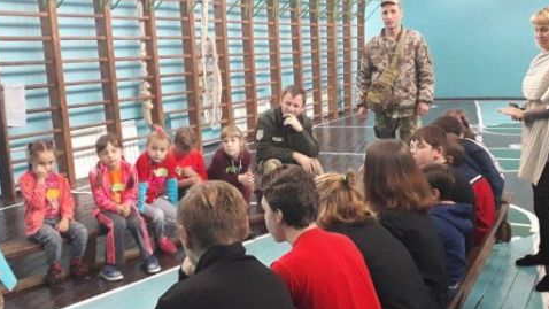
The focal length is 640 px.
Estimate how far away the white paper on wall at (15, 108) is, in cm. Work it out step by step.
Opposite edges: (13, 83), (15, 128)
Real size ≈ 34.3 cm
Apparent size = √((15 - 13)² + (128 - 83)²) = 45 px
Distance = focal length · real size / apparent size = 640 · 34.3 / 45 = 487.8 cm
